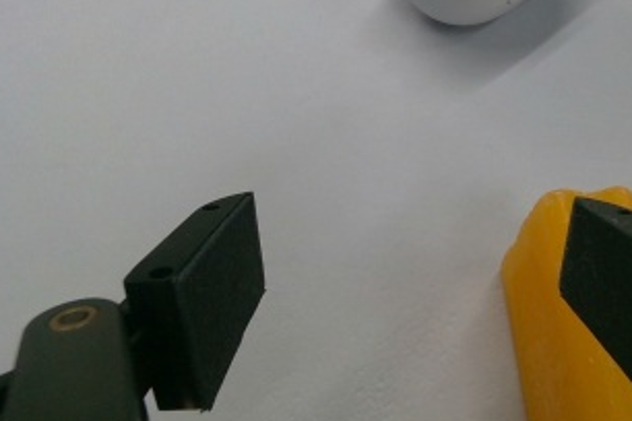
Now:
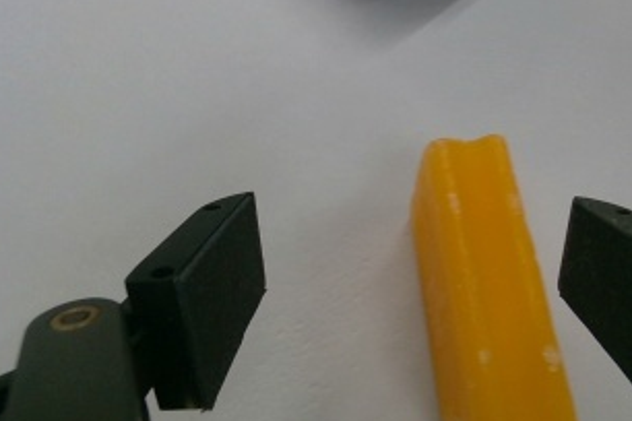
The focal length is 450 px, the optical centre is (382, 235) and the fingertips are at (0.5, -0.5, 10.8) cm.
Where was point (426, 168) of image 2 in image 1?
[538, 218]
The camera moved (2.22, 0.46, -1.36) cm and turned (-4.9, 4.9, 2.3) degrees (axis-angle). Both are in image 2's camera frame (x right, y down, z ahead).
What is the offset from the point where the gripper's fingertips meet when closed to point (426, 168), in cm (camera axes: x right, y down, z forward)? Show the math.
Match in image 1: (538, 218)
Lens distortion: small
With the camera's turn undone = (538, 218) rotated by (4.9, -4.9, -2.3) degrees = (495, 175)
Parallax in x = 495 - 426 = 69 px
Pixels from centre = 495 - 382 = 113 px
Depth = (focal length · move right - pixels from centre · move ahead) / parallax = (450 · 2.22 - 113 · (-1.36)) / 69 = (999 - (-153.68)) / 69 = 1152.68 / 69 = 16.7 cm
Right of the camera = (x - centre x) · depth / focal length = (426 - 382) · 16.7 / 450 = 1.6 cm
Down from the camera = (y - centre y) · depth / focal length = (168 - 235) · 16.7 / 450 = -2.5 cm
Offset = (right, down, depth) - fingertips = (1.6, -2.5, 16.7) - (0.5, -0.5, 10.8) = (1.1, -2.0, 5.9) cm
Would the fingertips close on that exact spot? no
